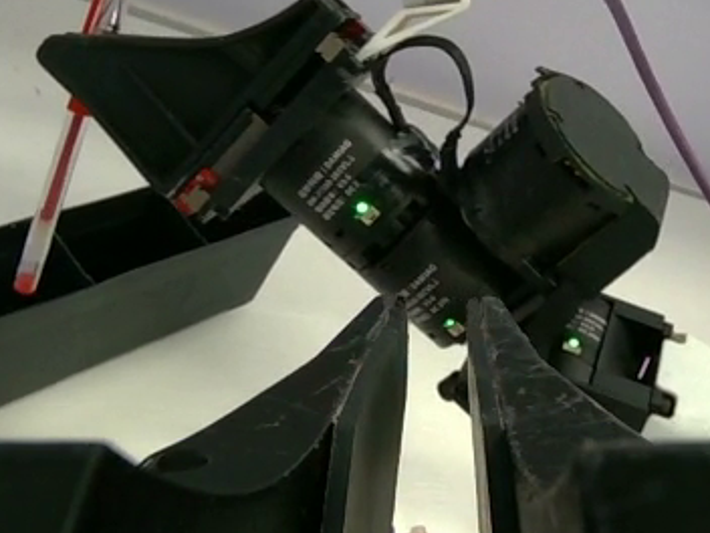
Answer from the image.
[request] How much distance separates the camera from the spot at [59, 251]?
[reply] Its depth is about 42.3 cm.
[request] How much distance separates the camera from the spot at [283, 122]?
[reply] Its depth is about 30.2 cm.
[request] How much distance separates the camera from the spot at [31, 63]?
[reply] Its depth is about 64.2 cm.
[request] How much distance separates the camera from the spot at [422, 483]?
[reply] Its depth is about 52.9 cm.
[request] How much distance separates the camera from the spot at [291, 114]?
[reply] Its depth is about 30.1 cm.
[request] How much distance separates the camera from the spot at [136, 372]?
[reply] Its depth is about 50.7 cm.
